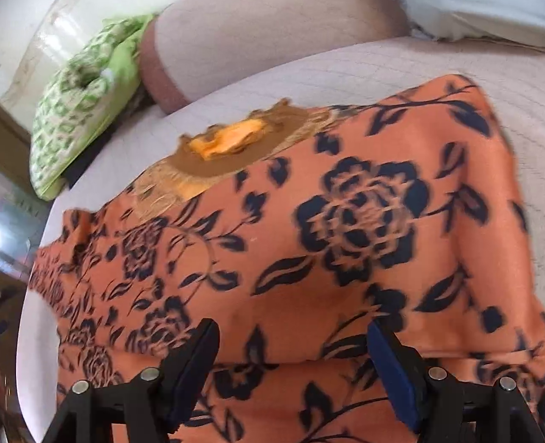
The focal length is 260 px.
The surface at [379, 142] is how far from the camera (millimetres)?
The camera is 143 millimetres from the surface at [379, 142].

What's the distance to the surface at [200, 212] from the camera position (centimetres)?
It's 20.8 centimetres away.

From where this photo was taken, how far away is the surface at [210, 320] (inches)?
It's roughly 3.9 inches from the lens.

